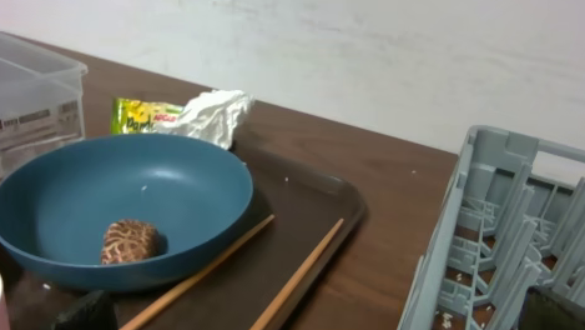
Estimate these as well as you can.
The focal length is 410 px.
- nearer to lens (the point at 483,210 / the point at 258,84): the point at 483,210
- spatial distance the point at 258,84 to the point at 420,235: 394mm
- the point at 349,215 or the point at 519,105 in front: the point at 349,215
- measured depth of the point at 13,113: 405mm
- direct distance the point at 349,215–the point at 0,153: 353mm
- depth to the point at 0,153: 411mm
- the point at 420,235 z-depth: 408mm
